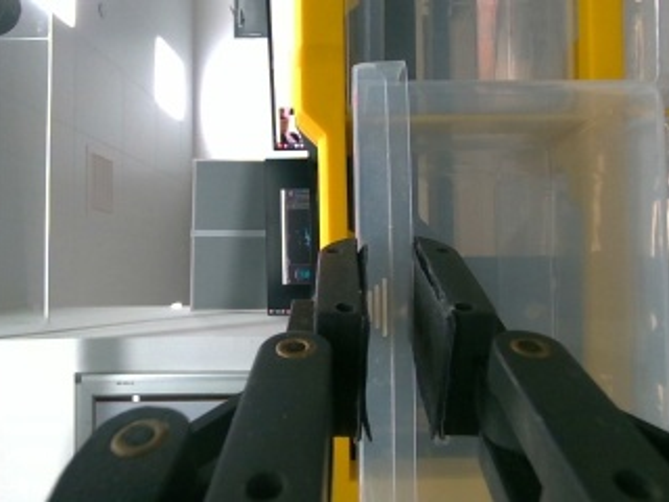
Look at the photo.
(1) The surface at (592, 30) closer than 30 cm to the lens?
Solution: Yep
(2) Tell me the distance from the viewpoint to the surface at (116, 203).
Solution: 279 cm
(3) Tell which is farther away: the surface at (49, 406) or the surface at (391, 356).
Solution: The surface at (49, 406)
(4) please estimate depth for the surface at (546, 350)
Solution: 7 cm
